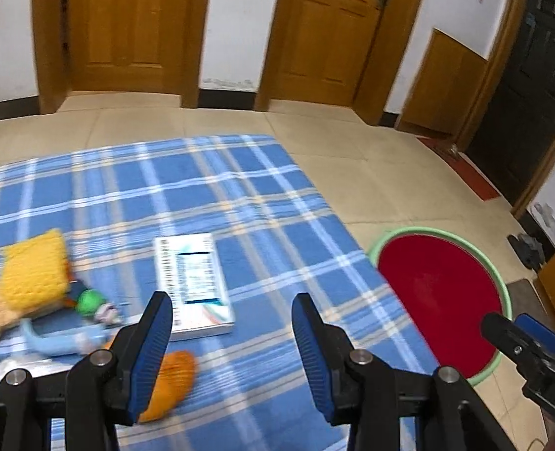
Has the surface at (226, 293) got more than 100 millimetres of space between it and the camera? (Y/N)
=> Y.
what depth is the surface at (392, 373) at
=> From where the picture was taken, the surface at (392, 373) is about 72 millimetres away.
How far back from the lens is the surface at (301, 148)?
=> The range from the camera to the surface at (301, 148) is 1583 millimetres.
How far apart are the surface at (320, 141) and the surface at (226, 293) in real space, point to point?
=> Between the surface at (320, 141) and the surface at (226, 293), the distance is 1569 millimetres.
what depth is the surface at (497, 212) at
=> The image puts the surface at (497, 212) at a depth of 1761 millimetres.
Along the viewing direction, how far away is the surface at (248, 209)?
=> The surface at (248, 209) appears at a camera distance of 319 millimetres.
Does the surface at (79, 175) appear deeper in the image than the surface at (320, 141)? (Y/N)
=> N.
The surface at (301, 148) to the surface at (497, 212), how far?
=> From the surface at (301, 148) to the surface at (497, 212) it is 1505 millimetres.
